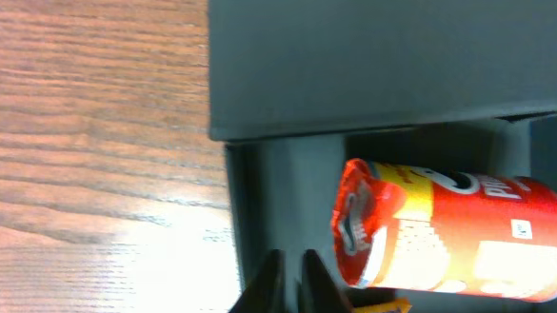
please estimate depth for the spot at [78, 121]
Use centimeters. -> ~19.1 cm
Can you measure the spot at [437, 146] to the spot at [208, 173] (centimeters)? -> ~15.0 cm
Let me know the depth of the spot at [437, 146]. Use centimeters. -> ~20.0 cm
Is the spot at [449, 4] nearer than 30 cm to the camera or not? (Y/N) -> Y
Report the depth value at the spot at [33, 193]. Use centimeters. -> ~19.5 cm
